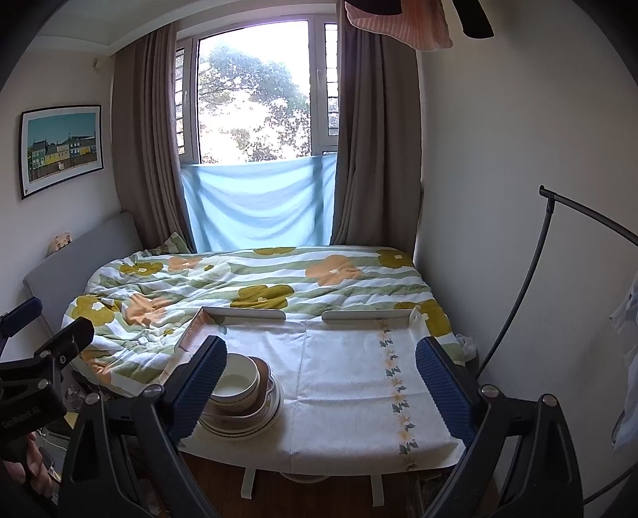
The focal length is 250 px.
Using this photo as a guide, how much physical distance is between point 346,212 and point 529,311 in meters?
1.19

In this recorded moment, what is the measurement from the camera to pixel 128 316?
87.3cm

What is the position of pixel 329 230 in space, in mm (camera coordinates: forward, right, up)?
(1722, 63, 290)

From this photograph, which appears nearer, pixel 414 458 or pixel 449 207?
pixel 414 458

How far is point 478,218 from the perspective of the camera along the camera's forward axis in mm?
810

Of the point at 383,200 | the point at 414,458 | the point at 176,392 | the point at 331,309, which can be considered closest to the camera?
the point at 176,392

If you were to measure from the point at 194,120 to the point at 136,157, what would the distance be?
1.655ft

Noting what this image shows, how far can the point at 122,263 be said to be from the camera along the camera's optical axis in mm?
1134

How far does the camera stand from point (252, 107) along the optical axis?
137.8 cm

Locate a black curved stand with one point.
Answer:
[532, 263]

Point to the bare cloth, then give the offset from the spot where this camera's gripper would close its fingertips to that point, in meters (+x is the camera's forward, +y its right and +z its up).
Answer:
(351,379), offset (0.363, 0.066, -0.195)

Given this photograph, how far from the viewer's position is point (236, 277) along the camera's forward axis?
123.5cm

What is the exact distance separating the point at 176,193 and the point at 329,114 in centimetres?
121.3

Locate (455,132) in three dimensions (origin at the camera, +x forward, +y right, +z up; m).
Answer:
(0.861, 0.617, 0.640)

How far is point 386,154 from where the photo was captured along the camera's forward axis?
133.1 cm

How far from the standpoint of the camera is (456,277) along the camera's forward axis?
102.1 cm

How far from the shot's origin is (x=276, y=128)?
4.795 ft

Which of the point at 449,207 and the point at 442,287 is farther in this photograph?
the point at 442,287

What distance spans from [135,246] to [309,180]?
1358 mm
